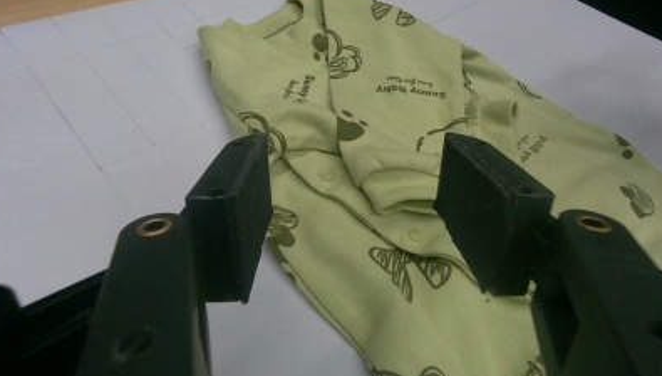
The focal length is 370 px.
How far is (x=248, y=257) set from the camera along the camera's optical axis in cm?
8.8

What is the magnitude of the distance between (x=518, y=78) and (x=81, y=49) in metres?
0.34

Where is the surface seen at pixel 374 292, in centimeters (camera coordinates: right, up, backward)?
(2.0, -4.8, -16.7)

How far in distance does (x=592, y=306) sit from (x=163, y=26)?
0.32m

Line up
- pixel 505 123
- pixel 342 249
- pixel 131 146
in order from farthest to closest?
pixel 505 123, pixel 131 146, pixel 342 249

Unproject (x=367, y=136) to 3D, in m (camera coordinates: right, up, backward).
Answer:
(0.021, 0.030, -0.210)

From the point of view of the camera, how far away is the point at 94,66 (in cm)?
24.4

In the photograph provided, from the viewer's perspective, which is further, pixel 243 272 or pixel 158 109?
pixel 158 109

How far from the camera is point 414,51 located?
0.895 ft

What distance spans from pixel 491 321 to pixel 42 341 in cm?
17.0

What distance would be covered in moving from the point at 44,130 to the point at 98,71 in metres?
0.06

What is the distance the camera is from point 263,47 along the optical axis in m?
0.26

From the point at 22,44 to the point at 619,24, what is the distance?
0.56 metres

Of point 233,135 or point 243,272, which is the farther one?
point 233,135

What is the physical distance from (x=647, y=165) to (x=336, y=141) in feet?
0.75

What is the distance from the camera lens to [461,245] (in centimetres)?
10.0

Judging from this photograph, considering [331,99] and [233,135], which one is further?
[331,99]

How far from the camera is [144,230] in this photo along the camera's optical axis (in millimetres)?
75

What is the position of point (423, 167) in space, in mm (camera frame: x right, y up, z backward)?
(51, 12, -202)

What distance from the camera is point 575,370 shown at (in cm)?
6.2

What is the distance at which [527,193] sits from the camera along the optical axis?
77 millimetres

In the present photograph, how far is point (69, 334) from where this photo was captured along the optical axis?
0.211 ft

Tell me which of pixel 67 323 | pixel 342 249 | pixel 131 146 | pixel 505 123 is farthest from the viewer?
pixel 505 123
